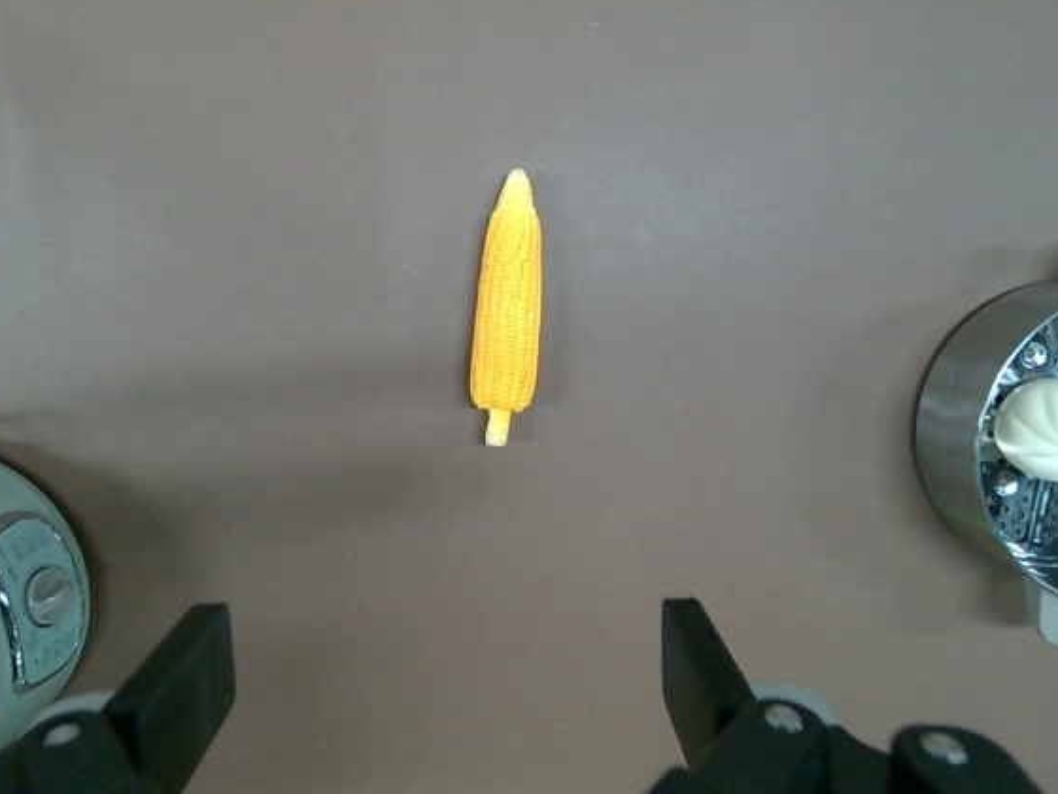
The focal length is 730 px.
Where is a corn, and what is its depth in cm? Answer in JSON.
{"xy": [499, 377], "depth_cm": 54.8}
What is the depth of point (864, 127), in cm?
56.2
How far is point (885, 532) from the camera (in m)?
0.598
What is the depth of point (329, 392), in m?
0.584
